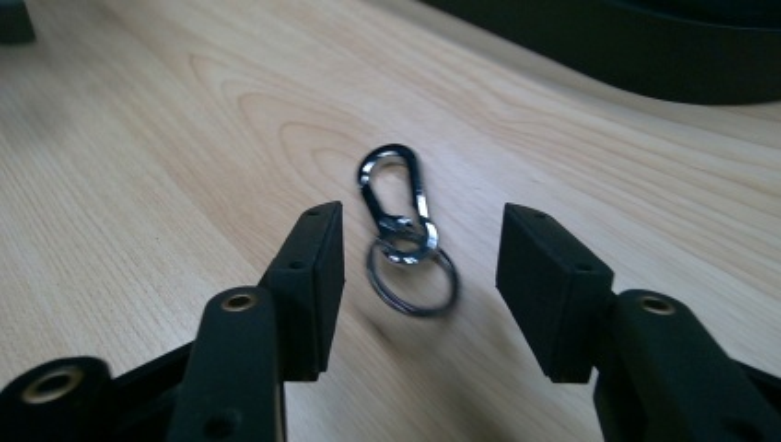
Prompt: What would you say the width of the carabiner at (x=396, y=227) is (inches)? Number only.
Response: 0.8

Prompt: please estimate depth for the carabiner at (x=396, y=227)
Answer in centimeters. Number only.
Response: 12.6

